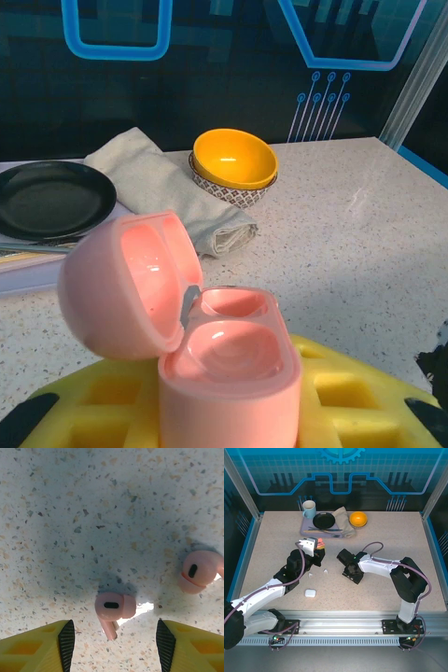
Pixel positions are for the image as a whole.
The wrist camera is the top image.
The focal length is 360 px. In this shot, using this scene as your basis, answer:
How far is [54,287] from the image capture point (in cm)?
35.8

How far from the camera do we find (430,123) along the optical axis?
752 millimetres

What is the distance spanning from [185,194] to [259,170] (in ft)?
0.363

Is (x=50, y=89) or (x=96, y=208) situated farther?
(x=50, y=89)

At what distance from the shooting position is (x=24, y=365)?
0.298 meters

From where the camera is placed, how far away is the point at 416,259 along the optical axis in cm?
49.8

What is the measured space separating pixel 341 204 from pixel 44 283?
42.9cm

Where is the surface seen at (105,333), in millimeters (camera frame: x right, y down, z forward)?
(-18, 17, 55)

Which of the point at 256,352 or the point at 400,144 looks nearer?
the point at 256,352

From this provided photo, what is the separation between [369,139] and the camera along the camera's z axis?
785 millimetres

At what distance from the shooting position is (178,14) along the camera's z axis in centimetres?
47.5

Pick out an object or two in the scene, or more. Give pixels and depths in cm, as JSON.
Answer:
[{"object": "pink charging case", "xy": [228, 363], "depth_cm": 6.1}]

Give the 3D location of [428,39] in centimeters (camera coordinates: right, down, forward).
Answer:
(39.7, -35.7, 69.5)

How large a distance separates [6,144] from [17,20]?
15.7 centimetres

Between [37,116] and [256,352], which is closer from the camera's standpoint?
[256,352]

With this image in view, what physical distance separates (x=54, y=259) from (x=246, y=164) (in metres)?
0.274

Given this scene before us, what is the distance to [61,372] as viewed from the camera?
0.983 feet

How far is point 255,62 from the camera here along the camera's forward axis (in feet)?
1.870
